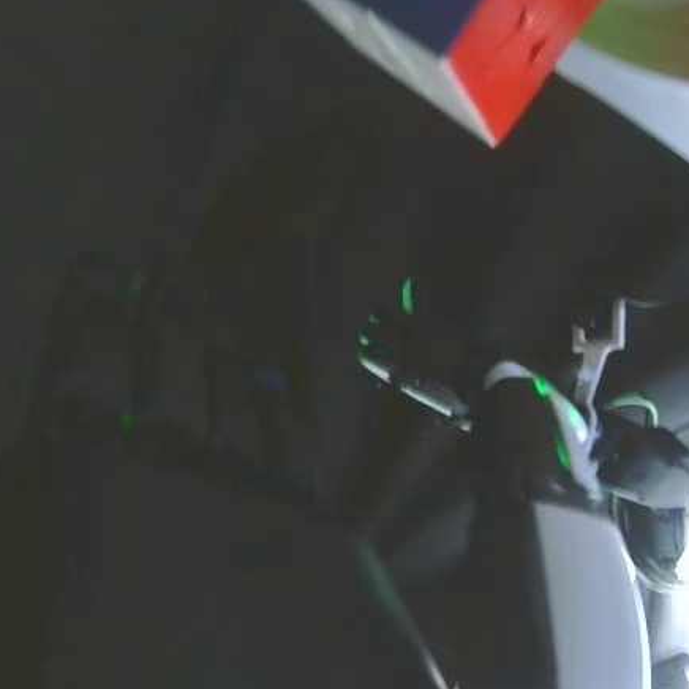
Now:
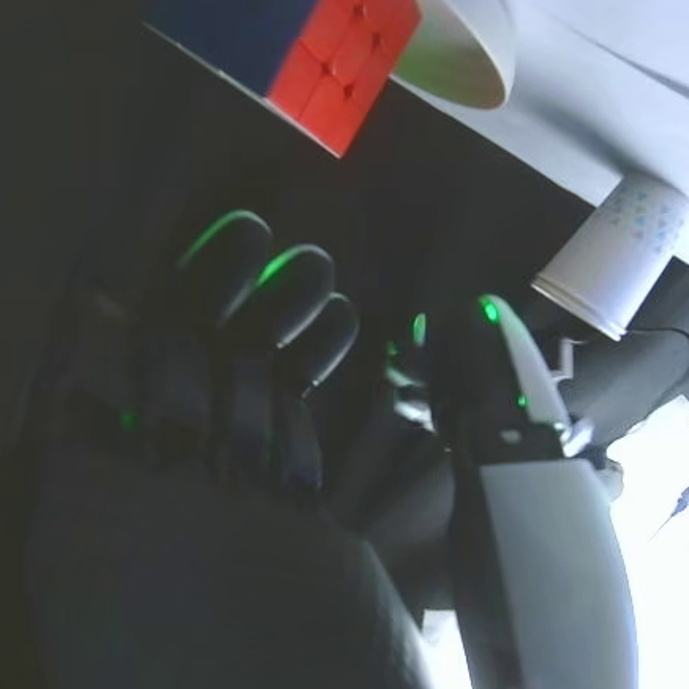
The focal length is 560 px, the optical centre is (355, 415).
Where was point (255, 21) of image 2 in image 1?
out of view
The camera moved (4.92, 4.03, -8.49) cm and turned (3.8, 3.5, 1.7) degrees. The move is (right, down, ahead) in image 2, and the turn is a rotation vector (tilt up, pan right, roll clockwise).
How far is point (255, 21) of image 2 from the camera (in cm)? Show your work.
Same point in image 1: out of view, so can't triangulate
Depth by eye ≈ 18.0 cm
